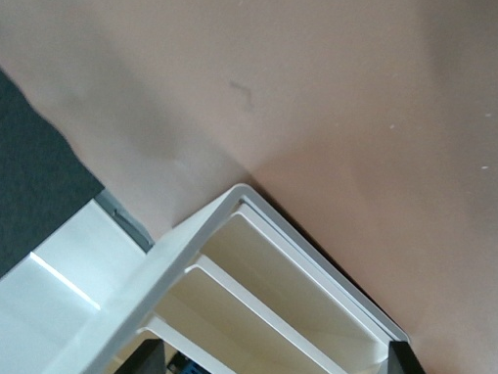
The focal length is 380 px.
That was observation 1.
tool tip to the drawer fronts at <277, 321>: 8.4 inches
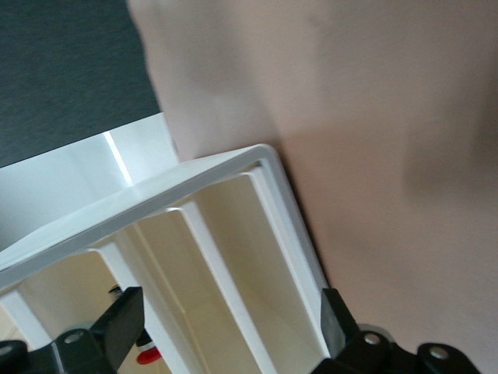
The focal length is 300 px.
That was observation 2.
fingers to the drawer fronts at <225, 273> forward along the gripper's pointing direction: 3.5 inches
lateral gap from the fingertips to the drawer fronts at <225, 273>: left 0.4 inches
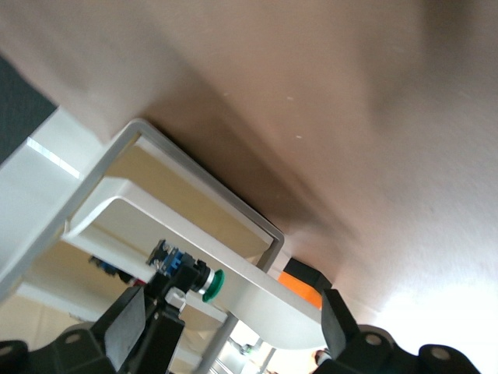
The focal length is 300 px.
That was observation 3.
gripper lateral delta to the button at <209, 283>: left 1.1 inches
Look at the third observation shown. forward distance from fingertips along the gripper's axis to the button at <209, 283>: 4.2 inches
